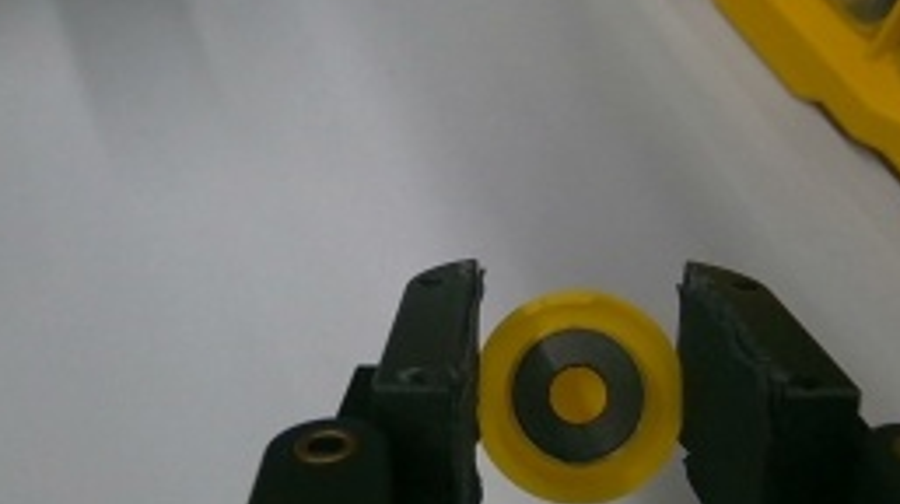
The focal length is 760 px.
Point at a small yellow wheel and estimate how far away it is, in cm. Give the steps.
Location: (579, 362)
Endpoints: (579, 292), (579, 502)
Size in the image = 502 - 292 = 210 px
Physical size: about 2.4 cm
Depth = focal length * physical size / size in the image = 760 * 2.4 / 210 = 8.7 cm
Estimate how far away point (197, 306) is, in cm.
22.0
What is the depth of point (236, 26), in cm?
26.7
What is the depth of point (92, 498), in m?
0.20
